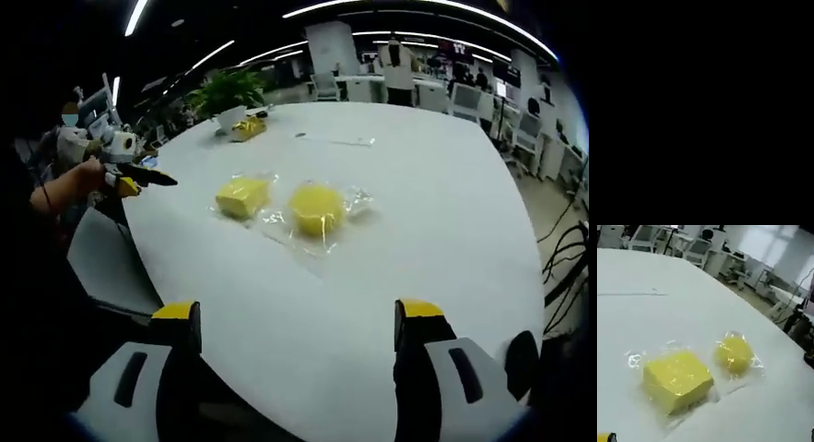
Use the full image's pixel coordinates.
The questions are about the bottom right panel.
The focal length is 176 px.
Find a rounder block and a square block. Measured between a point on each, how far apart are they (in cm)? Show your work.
Rounder block: at (732, 353), depth ≈ 34.5 cm
Square block: at (678, 380), depth ≈ 23.3 cm
Offset in the image plane ≈ 9.2 cm
Depth offset = 34.5 - 23.3 = 11.2 cm
Straight-line distance = sqrt(offset in the image plane^2 + depth offset^2) = sqrt(9.2^2 + 11.2^2) = 14.5 cm
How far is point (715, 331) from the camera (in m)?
0.465
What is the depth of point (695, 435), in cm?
22.1
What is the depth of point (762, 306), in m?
3.840
